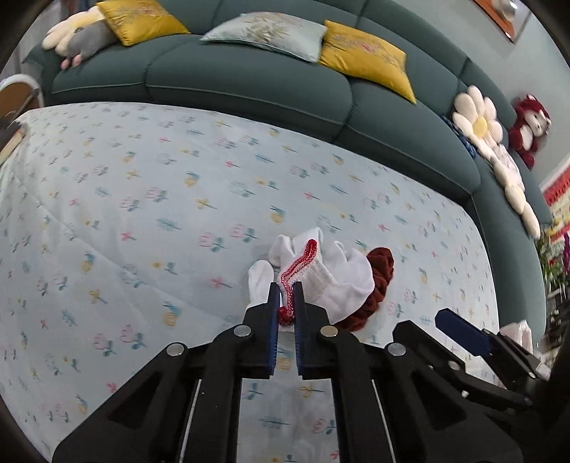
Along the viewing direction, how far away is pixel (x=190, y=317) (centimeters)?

15.0 cm

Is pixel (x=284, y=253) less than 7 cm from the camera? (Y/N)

N

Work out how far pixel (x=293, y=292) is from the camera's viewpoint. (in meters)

0.114 m

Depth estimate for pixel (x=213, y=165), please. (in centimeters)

22.8 cm

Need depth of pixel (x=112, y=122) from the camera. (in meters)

0.220 m

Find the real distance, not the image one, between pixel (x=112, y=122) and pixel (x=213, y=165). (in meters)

0.202 m

